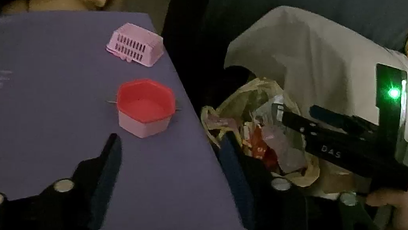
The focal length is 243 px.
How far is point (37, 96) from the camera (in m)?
0.277
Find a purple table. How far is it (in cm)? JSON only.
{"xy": [14, 145], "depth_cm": 21.5}
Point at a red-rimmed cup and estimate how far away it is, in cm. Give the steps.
Pixel: (145, 107)
Endpoints: (118, 111), (175, 104)
Apparent size = sqrt((175 - 118)^2 + (111 - 104)^2) = 57 px
Real size: about 6.4 cm
Depth = focal length * real size / apparent size = 243 * 6.4 / 57 = 27.3 cm
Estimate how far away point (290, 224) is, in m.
0.054
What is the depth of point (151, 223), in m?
0.188
